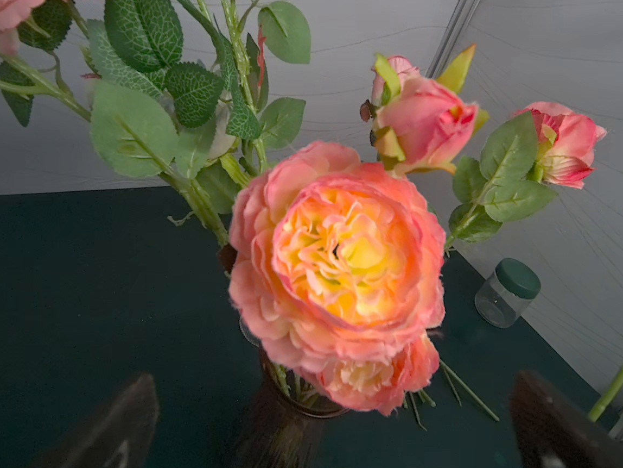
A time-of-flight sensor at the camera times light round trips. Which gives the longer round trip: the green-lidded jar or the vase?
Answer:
the green-lidded jar
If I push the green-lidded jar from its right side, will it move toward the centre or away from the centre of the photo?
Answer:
toward the centre
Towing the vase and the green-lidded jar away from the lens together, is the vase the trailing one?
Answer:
yes
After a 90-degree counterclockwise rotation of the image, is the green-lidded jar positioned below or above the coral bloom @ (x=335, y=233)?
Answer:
above
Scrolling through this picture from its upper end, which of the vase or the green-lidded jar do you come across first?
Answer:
the green-lidded jar
